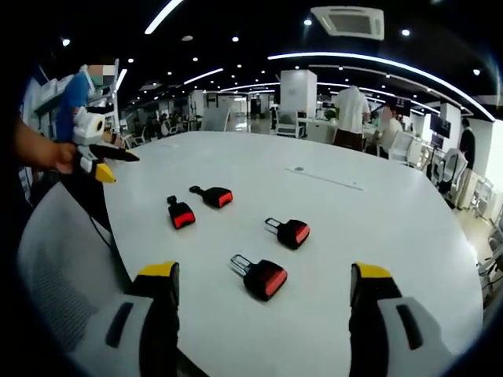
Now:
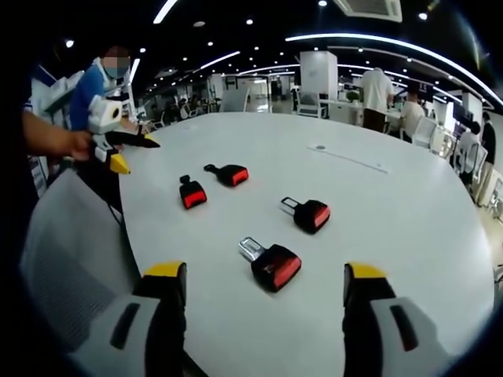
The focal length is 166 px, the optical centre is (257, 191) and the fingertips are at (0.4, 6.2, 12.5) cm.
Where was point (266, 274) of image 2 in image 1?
[259, 285]
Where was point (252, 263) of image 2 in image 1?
[244, 277]
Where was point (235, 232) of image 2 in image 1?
[224, 251]
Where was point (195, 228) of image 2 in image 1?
[186, 247]
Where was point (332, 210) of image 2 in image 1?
[312, 228]
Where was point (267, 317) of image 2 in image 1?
[261, 324]
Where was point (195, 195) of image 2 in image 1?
[184, 216]
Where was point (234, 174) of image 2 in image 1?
[220, 197]
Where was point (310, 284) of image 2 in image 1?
[297, 294]
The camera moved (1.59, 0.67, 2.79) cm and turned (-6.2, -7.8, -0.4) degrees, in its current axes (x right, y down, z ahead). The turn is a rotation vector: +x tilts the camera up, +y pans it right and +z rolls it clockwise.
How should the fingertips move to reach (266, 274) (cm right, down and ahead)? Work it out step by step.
Match in image 1: (259, 285)
Lens distortion: too large to triangulate
Estimated depth ≈ 17.2 cm
Right of the camera ≈ 1.1 cm
Down from the camera ≈ 9.5 cm
From the fingertips = (right, down, depth) - fingertips = (1.1, 9.5, 17.2) - (0.4, 6.2, 12.5) = (0.7, 3.3, 4.7) cm
Between the fingers? no
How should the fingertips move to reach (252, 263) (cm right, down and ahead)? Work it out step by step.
Match in image 1: (244, 277)
Lens distortion: too large to triangulate
Estimated depth ≈ 19.1 cm
Right of the camera ≈ -0.6 cm
Down from the camera ≈ 8.8 cm
From the fingertips = (right, down, depth) - fingertips = (-0.6, 8.8, 19.1) - (0.4, 6.2, 12.5) = (-1.0, 2.6, 6.6) cm
Between the fingers? no
